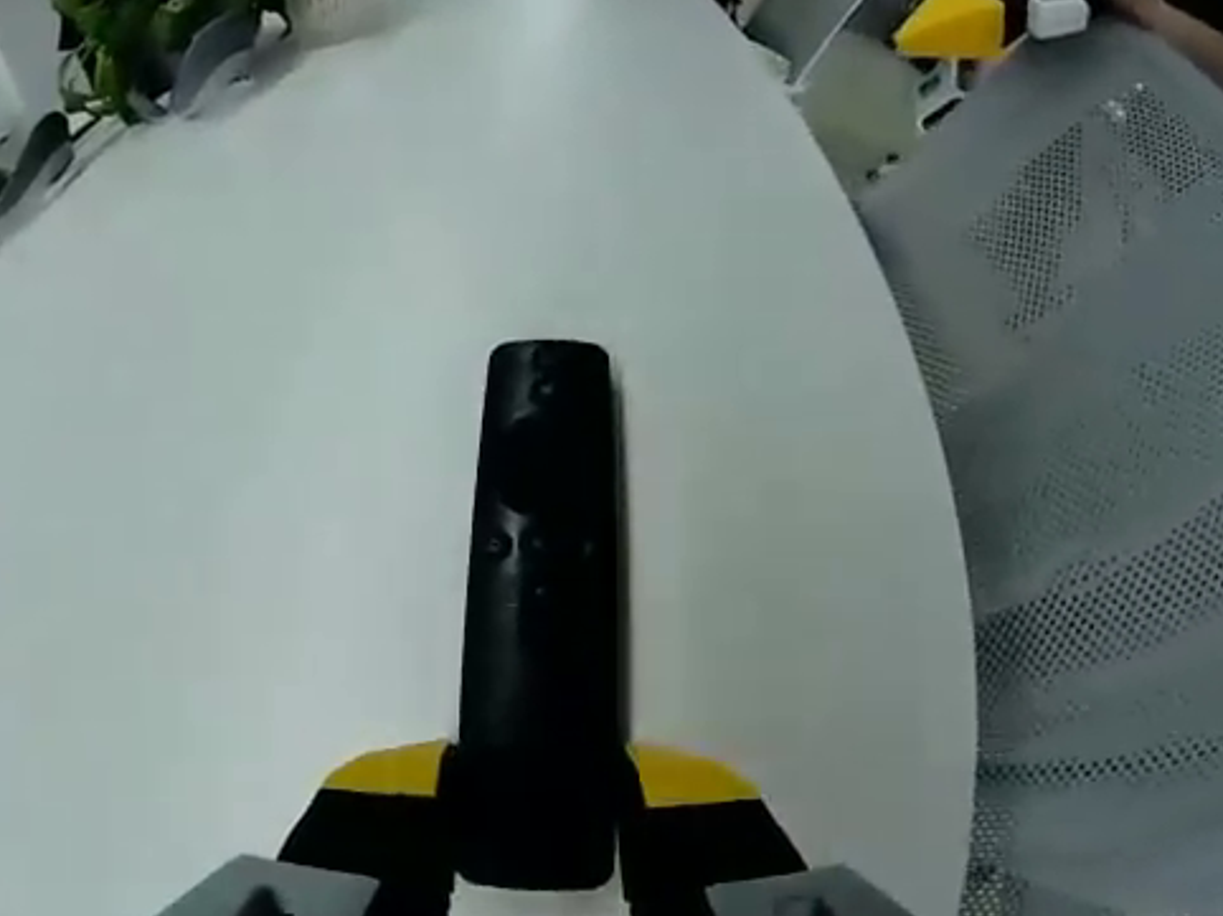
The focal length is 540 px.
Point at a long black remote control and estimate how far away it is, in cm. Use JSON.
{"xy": [536, 765], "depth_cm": 10.5}
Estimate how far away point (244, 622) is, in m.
0.138
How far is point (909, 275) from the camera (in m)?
0.196
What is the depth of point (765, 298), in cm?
18.8
